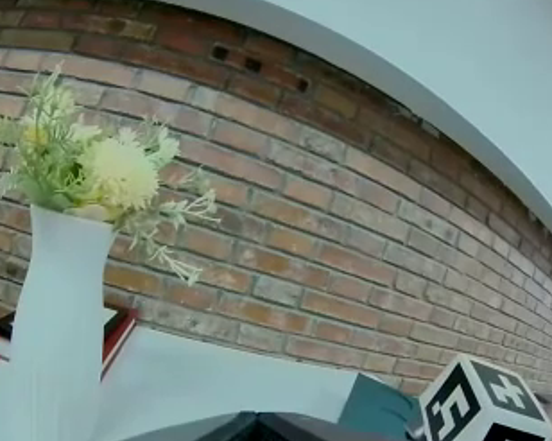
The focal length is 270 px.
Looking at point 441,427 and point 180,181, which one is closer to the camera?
point 441,427

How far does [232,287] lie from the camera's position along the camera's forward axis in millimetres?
572

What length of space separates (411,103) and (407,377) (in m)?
0.76

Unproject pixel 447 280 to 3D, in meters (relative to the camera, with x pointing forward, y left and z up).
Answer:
(0.739, -0.518, -0.159)

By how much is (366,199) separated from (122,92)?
1.964 ft

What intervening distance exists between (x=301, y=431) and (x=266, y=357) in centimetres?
56.8

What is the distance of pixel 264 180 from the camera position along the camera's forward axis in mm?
595

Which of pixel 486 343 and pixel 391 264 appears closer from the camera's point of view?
pixel 391 264

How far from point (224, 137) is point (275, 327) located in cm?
44.0

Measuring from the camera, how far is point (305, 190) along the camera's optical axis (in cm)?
61.9

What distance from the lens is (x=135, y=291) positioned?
515 millimetres

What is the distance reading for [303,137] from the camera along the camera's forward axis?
62.0 centimetres

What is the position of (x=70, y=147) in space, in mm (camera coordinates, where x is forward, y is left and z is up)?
(162, 140, 58)

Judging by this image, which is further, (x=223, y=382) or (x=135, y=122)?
(x=135, y=122)

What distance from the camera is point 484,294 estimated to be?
0.79 m

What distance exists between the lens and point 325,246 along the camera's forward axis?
2.069 ft

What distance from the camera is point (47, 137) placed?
0.15 metres

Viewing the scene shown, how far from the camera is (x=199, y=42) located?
0.56 m

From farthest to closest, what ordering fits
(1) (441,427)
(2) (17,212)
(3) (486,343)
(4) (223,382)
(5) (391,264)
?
(3) (486,343) > (5) (391,264) > (2) (17,212) > (4) (223,382) > (1) (441,427)

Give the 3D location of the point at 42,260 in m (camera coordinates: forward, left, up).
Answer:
(0.169, 0.185, -0.023)

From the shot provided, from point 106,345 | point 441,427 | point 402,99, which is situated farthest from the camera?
point 402,99

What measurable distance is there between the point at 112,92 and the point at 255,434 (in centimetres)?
65.8

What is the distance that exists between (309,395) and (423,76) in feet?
2.32
